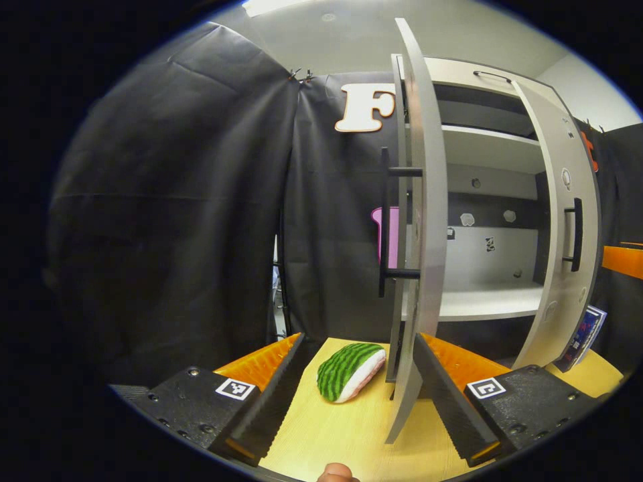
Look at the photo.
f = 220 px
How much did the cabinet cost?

Can't tell from the photo.

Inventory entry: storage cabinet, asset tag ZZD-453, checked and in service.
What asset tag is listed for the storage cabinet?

The storage cabinet's asset tag is ZZD-453.

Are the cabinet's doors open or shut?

The cabinet's doors are open.

The toy watermelon slice at column 349, row 370 is how far from the camera?

~0.466 metres

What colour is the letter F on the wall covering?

The letter F is white with a brownish edge.

Not the pixel distance, the real one: how far is the toy watermelon slice at column 349, row 370 from the spot at pixel column 370, row 337?

~0.365 metres

